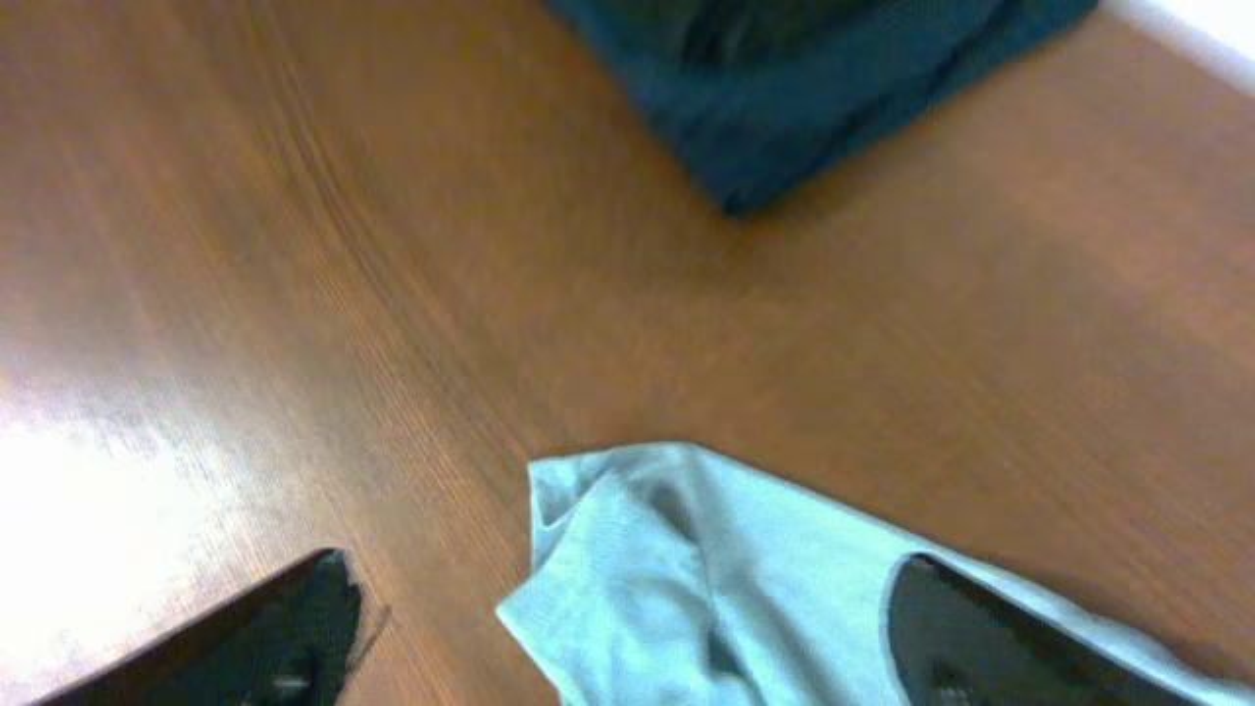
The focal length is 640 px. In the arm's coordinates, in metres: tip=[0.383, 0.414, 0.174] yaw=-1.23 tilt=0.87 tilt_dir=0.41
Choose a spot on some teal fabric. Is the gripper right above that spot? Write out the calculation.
Teal fabric: at (702, 595)
Going straight down, the gripper lands at: (660, 623)
Error right in the picture ≈ 0.018 m
Error up in the picture ≈ 0.011 m
Picture right, in the arm's axes = (cos(yaw), sin(yaw)) = (cos(-1.23), sin(-1.23)) = (0.334, -0.942)
Picture up, in the arm's axes = (-sin(yaw), cos(yaw)) = (0.942, 0.334)
Move = error right * picture right + error up * picture up = 0.018 * (0.334, -0.942) + 0.011 * (0.942, 0.334) = (0.016, -0.013) m
Target = tip + move = (0.383, 0.414) + (0.016, -0.013) = (0.399, 0.401) m
Distance to move = sqrt(0.016^2 + (-0.013)^2) = 0.021 m
Lined up (within 0.02 m)? 0.021 >= 0.02, so no
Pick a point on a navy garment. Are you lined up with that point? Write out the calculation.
Navy garment: at (759, 120)
Going straight down, the gripper lands at: (660, 623)
Error right in the picture ≈ 0.054 m
Error up in the picture ≈ 0.226 m
Picture right, in the arm's axes = (cos(yaw), sin(yaw)) = (cos(-1.23), sin(-1.23)) = (0.334, -0.942)
Picture up, in the arm's axes = (-sin(yaw), cos(yaw)) = (0.942, 0.334)
Move = error right * picture right + error up * picture up = 0.054 * (0.334, -0.942) + 0.226 * (0.942, 0.334) = (0.231, 0.025) m
Target = tip + move = (0.383, 0.414) + (0.231, 0.025) = (0.614, 0.439) m
Distance to move = sqrt(0.231^2 + 0.025^2) = 0.232 m
Lined up (within 0.02 m)? 0.232 >= 0.02, so no
